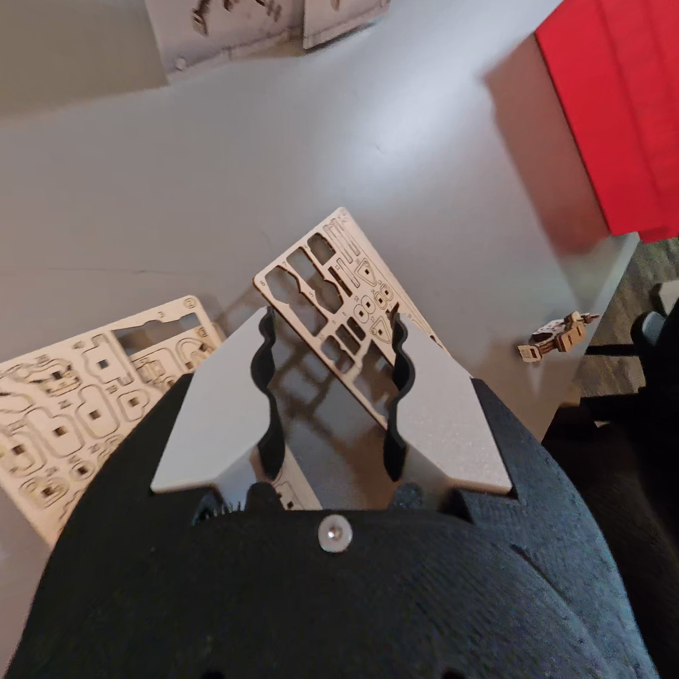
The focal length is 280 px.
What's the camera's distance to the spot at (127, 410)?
4.8 inches
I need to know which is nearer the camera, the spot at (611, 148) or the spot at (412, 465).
the spot at (412, 465)
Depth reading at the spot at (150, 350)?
5.1 inches
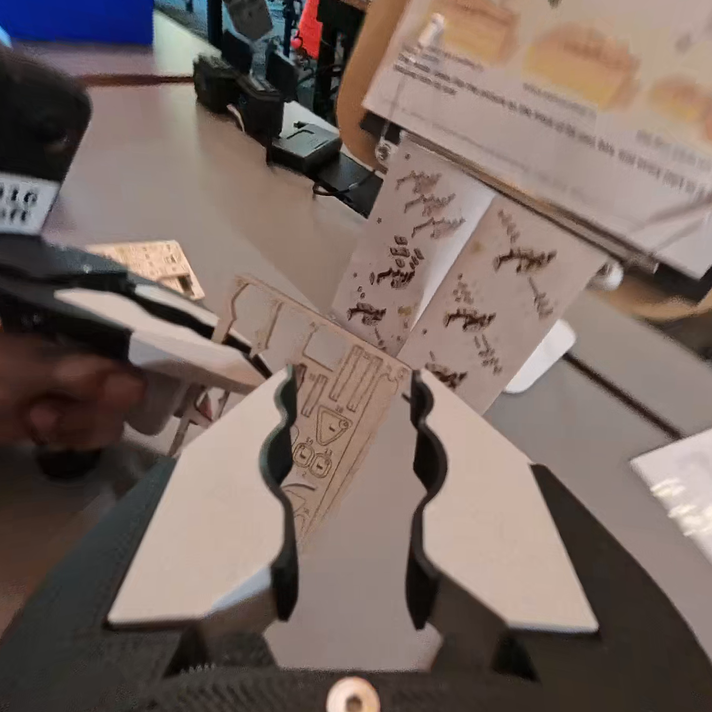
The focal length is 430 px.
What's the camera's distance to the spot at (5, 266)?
7.6 inches
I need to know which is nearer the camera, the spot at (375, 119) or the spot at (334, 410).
the spot at (334, 410)
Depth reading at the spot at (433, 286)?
14.0 inches
